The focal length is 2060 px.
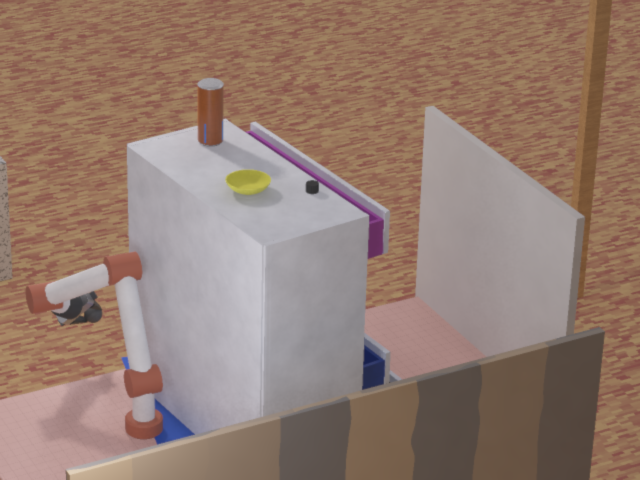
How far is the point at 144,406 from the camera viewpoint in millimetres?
4268

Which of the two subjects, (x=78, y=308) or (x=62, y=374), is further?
(x=62, y=374)

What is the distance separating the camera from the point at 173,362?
14.150 feet

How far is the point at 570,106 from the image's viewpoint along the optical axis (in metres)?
7.56

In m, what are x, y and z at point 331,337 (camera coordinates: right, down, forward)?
(0.023, 0.192, 4.068)

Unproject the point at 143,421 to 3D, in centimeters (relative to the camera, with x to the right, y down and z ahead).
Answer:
(-36.6, 37.7, 428.5)

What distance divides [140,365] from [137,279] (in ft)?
0.58

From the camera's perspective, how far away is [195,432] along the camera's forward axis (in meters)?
4.31

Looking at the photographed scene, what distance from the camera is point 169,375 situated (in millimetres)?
4345

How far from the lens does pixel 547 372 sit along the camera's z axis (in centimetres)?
417.2

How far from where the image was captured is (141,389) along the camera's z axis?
13.898ft

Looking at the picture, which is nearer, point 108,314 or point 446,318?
point 446,318

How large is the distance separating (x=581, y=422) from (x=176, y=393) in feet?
2.78

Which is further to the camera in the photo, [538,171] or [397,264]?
[538,171]

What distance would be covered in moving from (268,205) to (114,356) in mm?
2016

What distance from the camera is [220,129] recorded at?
423.5cm

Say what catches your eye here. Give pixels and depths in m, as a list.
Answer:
- bowl (248, 181): 4.097 m

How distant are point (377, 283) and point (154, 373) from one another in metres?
2.17
